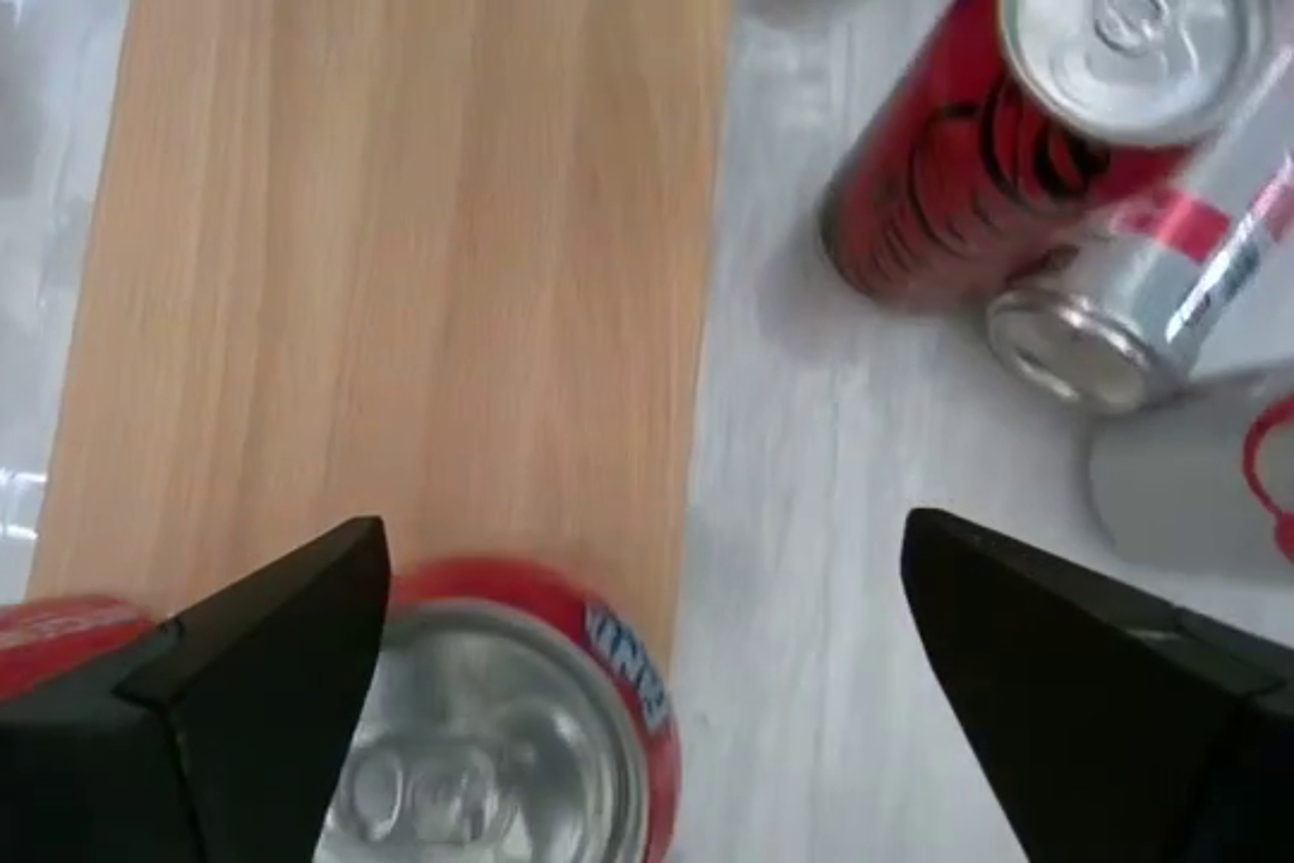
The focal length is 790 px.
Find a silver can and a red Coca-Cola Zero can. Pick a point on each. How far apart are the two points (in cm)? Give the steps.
Silver can: pixel (1211, 468), depth: about 20.9 cm
Red Coca-Cola Zero can: pixel (1057, 99), depth: about 15.9 cm
Offset across the image: about 10.7 cm
Depth offset = 20.9 - 15.9 = 5.0 cm
Total distance = sqrt(offset across the image^2 + depth offset^2) = sqrt(10.7^2 + 5.0^2) = 11.8 cm
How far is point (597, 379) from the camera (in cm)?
22.9
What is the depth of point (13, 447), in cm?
28.0
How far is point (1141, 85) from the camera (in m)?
0.157
